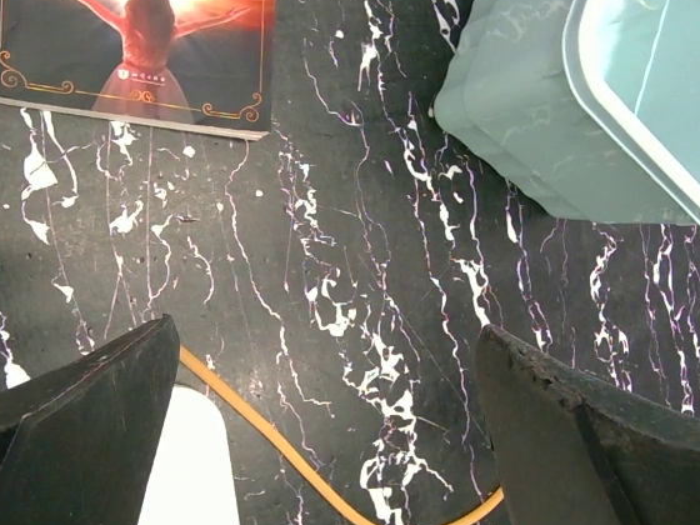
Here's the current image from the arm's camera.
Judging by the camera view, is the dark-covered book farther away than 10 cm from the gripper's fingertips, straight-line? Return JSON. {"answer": true}
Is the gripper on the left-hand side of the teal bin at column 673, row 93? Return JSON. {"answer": true}
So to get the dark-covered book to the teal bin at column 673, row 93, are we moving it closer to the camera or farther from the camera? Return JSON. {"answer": "farther"}
